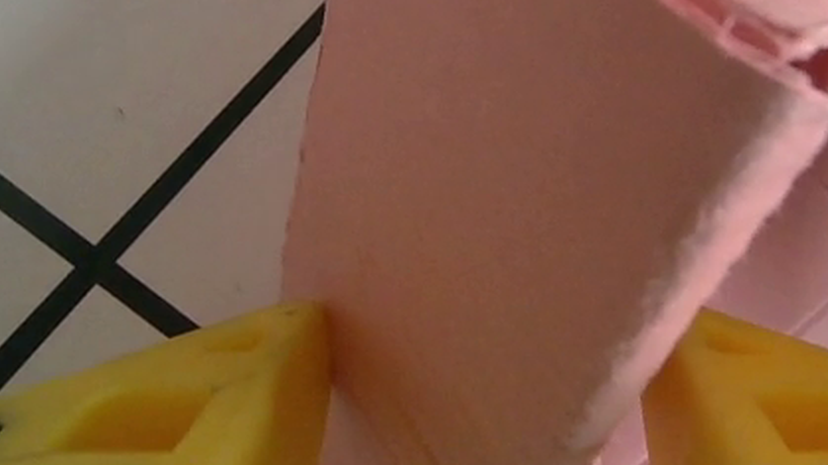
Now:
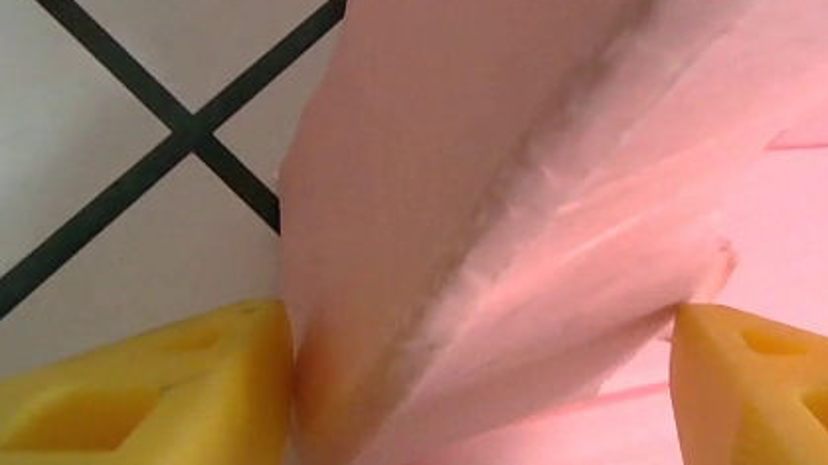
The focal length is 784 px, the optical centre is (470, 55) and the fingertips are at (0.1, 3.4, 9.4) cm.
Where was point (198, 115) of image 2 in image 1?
[100, 246]
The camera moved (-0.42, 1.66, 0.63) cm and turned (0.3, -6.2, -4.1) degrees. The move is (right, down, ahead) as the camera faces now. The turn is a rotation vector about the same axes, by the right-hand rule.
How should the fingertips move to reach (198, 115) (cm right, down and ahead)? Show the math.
Same point in image 1: (100, 246)
Lens distortion: small
With the camera's turn undone = (100, 246) rotated by (-0.3, 6.2, 4.1) degrees = (187, 219)
Disparity in y = 219 - 115 = 104 px
Pixels from centre = 219 - 55 = 164 px
Depth = (focal length · move down - pixels from centre · move ahead) / disparity = (784 · 1.66 - 164 · 0.63) / 104 = (1301.44 - 103.32) / 104 = 1198.12 / 104 = 11.5 cm
Right of the camera = (x - centre x) · depth / focal length = (198 - 470) · 11.5 / 784 = -4.0 cm
Down from the camera = (y - centre y) · depth / focal length = (115 - 55) · 11.5 / 784 = 0.9 cm
From the fingertips = (right, down, depth) - fingertips = (-4.0, 0.9, 11.5) - (0.1, 3.4, 9.4) = (-4.1, -2.5, 2.1) cm
Between the fingers? no
